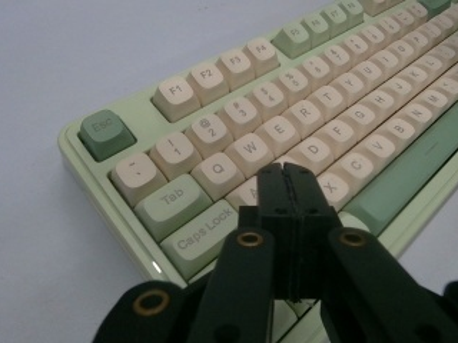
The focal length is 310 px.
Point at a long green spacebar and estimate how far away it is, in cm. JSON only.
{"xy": [388, 192], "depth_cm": 14.1}
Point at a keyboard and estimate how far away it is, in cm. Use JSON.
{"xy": [361, 96], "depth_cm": 17.8}
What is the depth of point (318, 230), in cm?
7.6
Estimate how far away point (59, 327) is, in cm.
12.4
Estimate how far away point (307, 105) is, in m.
0.16
